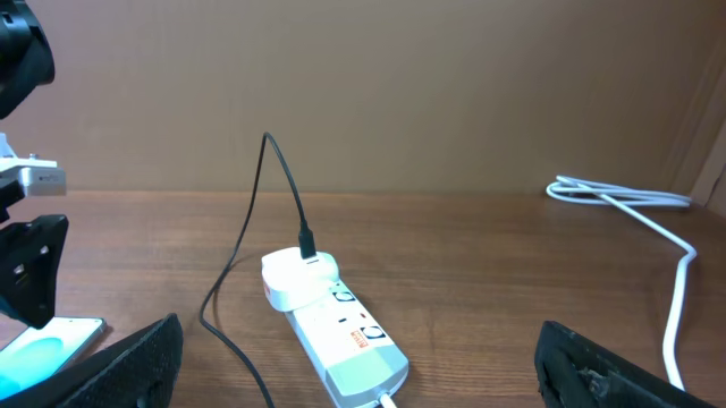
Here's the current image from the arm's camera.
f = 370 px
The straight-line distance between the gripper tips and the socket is two hundred twenty-six millimetres.
